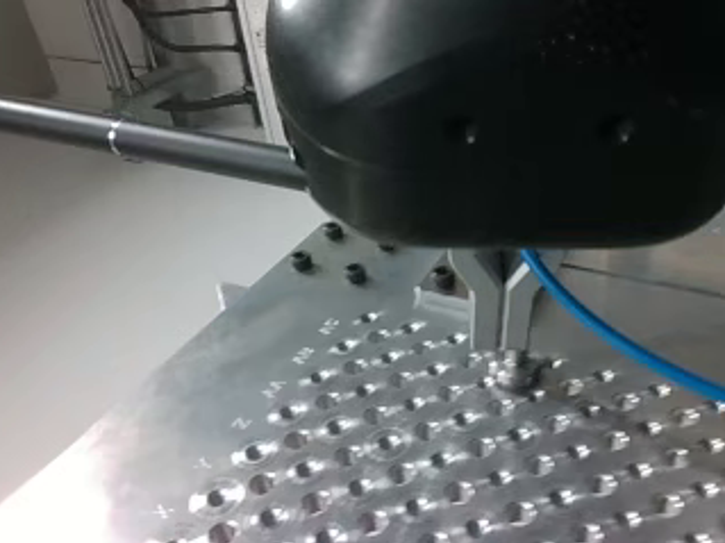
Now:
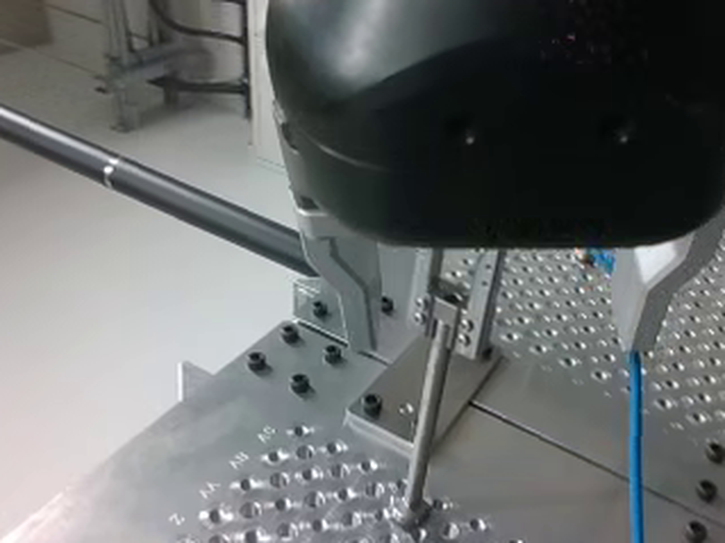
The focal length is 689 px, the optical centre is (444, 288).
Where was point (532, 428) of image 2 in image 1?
[639, 274]
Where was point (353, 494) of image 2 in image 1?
[444, 367]
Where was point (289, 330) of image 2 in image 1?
[332, 226]
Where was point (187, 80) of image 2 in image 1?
[192, 99]
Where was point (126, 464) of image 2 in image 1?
[172, 379]
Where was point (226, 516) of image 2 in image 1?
[299, 411]
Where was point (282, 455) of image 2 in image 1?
[352, 343]
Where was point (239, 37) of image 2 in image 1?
[236, 45]
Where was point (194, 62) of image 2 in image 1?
[195, 80]
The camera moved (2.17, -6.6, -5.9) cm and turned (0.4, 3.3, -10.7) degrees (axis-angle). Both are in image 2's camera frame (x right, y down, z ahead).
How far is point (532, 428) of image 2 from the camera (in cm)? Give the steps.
Same point in image 1: (639, 274)
Lens distortion: small
Without the rotation = (639, 274) rotated by (-0.4, -3.3, 10.7) degrees = (596, 311)
Parallax in y = 311 - 428 = -117 px
Pixels from centre = 311 - 288 = 23 px
Depth = (focal length · move down - pixels from centre · move ahead) / parallax = (689 · (-6.6) - 23 · (-5.9)) / (-117) = (-4547.4 - (-135.7)) / (-117) = -4411.7 / (-117) = 37.7 cm
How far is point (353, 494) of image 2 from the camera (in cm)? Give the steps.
Same point in image 1: (444, 367)
Lens distortion: small
Without the rotation = (444, 367) rotated by (-0.4, -3.3, 10.7) degrees = (389, 367)
Parallax in y = 367 - 494 = -127 px
Pixels from centre = 367 - 288 = 79 px
Depth = (focal length · move down - pixels from centre · move ahead) / parallax = (689 · (-6.6) - 79 · (-5.9)) / (-127) = (-4547.4 - (-466.1)) / (-127) = -4081.3 / (-127) = 32.1 cm
